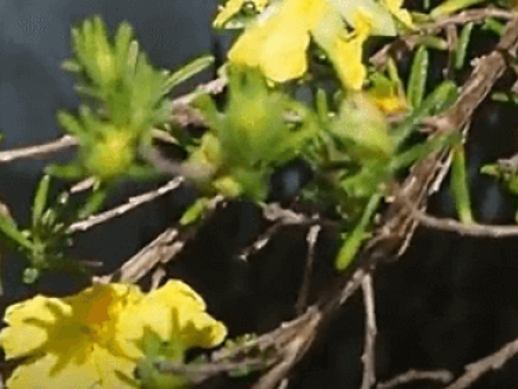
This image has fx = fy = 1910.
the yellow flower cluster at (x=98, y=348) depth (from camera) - 9.9 inches.
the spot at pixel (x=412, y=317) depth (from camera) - 12.0 inches.
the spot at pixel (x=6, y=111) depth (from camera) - 11.8 inches.
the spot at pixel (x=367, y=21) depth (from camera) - 9.6 inches.
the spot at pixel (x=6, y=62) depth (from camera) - 11.8 inches.
